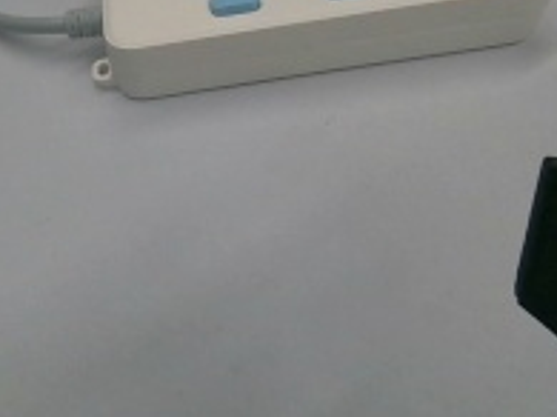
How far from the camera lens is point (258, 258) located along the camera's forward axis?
0.669ft

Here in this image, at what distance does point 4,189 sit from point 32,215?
0.018m

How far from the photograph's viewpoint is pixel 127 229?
20.9 centimetres

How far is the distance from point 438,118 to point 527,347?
0.280 feet

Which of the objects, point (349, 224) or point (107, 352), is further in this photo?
point (349, 224)

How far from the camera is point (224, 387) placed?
7.11 inches

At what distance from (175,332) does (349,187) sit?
7.7cm

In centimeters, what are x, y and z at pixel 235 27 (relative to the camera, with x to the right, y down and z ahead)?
(-1.6, -6.6, 22.3)

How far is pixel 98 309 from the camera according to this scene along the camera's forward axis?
19.3 cm

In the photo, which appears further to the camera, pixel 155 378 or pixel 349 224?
pixel 349 224

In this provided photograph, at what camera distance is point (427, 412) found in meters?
0.179

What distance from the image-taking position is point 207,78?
23.7 cm

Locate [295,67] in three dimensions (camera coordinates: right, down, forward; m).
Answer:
(0.006, -0.055, 0.241)

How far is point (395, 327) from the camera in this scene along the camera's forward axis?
7.55 inches

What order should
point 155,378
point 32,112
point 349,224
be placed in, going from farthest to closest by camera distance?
point 32,112 → point 349,224 → point 155,378

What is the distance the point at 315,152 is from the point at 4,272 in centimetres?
11.6

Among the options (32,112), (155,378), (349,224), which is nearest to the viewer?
(155,378)

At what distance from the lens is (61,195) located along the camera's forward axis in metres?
0.217

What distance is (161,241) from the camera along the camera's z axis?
20.7cm

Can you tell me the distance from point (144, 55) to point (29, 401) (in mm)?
125

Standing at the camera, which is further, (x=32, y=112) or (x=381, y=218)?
(x=32, y=112)

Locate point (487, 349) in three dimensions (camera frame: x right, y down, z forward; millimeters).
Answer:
(57, 39, 188)

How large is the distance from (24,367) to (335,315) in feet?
0.315
